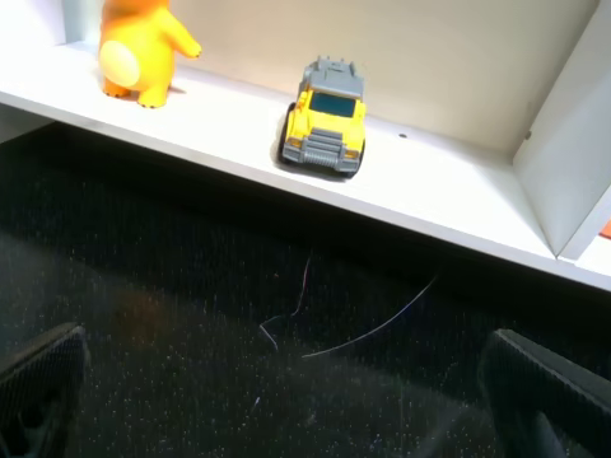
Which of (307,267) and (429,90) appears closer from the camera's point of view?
(307,267)

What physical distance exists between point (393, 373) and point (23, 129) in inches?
18.70

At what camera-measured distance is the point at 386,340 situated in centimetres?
32.1

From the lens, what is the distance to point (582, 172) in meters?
0.31

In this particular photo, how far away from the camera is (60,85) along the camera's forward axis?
0.36 metres

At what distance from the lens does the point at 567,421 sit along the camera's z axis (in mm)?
75

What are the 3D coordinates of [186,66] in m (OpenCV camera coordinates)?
(-0.144, -0.196, 0.483)

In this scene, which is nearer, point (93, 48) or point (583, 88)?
point (583, 88)

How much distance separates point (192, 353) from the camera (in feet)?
0.89

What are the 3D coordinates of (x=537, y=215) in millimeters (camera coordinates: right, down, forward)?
(182, -11, 346)

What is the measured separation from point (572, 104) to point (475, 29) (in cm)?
11.4

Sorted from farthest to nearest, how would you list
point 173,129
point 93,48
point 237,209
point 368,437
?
point 93,48 → point 237,209 → point 173,129 → point 368,437

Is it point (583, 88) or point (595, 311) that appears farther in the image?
point (595, 311)

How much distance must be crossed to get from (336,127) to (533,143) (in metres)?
0.22

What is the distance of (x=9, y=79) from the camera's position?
354 mm

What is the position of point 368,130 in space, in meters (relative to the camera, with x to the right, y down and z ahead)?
(0.063, -0.101, 0.431)

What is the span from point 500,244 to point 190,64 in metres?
0.39

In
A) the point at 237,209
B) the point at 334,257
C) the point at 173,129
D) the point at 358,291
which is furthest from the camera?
the point at 237,209

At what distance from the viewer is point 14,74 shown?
0.36 meters

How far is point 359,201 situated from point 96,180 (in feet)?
0.92

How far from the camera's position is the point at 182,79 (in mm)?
443

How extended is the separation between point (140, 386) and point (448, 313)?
0.25 metres

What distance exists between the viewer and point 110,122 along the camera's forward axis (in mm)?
323
